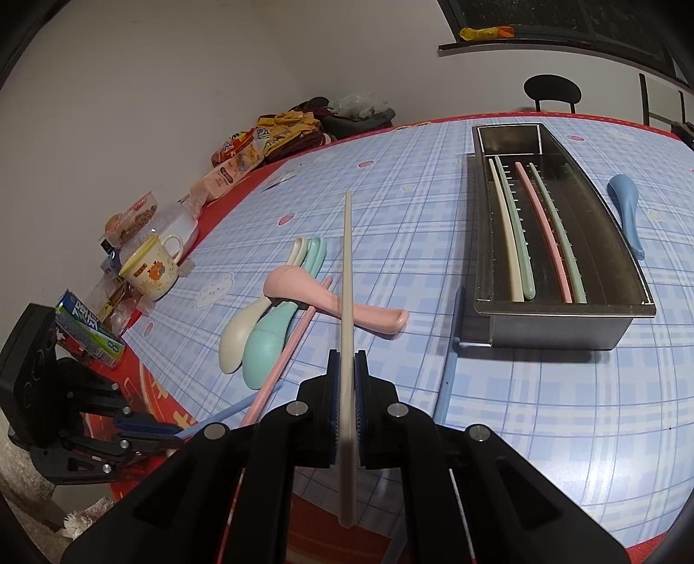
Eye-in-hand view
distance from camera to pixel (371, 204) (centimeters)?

approximately 29.1 cm

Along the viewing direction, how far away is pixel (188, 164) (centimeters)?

approximately 73.1 cm

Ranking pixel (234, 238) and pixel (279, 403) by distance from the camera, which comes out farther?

pixel (234, 238)

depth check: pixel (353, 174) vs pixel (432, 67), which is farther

pixel (432, 67)

